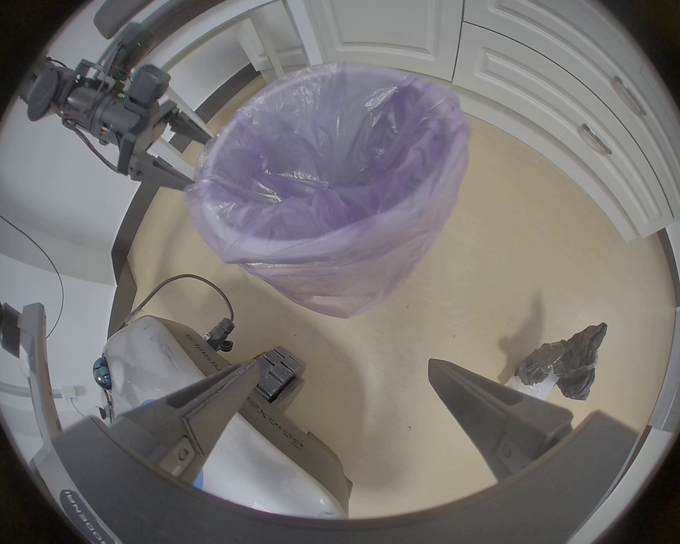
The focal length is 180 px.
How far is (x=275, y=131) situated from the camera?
0.18 m

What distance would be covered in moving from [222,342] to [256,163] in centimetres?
28.4

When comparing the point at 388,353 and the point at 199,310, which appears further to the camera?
the point at 199,310

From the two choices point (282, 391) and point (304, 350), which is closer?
point (282, 391)

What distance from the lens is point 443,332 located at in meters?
0.29

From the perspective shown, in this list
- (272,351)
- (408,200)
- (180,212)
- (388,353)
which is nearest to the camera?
(408,200)

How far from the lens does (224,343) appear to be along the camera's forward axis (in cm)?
30.1

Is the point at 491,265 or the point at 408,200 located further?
the point at 491,265

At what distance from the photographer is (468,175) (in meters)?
0.34

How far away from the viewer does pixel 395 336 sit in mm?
303

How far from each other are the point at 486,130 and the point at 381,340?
60.4 cm

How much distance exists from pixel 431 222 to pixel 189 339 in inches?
10.52

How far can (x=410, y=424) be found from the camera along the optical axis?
262mm

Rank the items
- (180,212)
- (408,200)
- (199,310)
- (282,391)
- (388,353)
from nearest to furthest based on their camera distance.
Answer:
(408,200) → (282,391) → (388,353) → (199,310) → (180,212)

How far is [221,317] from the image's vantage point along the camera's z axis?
384 mm

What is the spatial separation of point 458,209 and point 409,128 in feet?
0.83

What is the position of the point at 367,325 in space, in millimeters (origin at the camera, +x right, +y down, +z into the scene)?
(50, 94, 317)

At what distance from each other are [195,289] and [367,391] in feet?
1.60

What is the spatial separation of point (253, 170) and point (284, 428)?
0.28 meters

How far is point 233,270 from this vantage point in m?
0.40

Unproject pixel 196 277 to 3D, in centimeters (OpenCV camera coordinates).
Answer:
(-39.0, 1.4, 42.1)

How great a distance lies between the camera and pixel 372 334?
1.023 ft

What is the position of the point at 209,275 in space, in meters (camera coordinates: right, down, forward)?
(-0.338, 0.008, 0.414)
